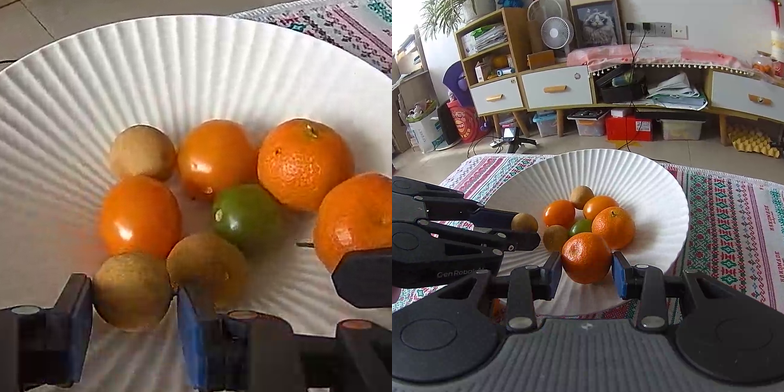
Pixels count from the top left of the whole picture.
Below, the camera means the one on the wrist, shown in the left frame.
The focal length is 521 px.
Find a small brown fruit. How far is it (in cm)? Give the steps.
Position in the image: (133, 291)
Opposite edges: (129, 254), (137, 329)
Apparent size = sqrt((137 - 129)^2 + (329 - 254)^2) = 75 px
Actual size: about 2.2 cm
Depth = focal length * actual size / apparent size = 521 * 2.2 / 75 = 15.3 cm
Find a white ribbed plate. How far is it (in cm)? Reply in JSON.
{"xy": [10, 182], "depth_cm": 20.1}
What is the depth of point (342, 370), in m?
0.086
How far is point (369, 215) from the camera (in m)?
0.144
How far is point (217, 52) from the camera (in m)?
0.245
